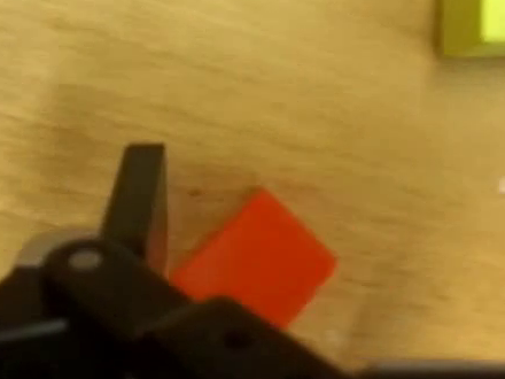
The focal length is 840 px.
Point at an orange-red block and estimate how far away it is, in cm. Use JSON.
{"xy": [267, 258], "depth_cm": 24.3}
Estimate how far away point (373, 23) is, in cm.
25.6
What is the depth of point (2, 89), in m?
0.238
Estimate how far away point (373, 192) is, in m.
0.259
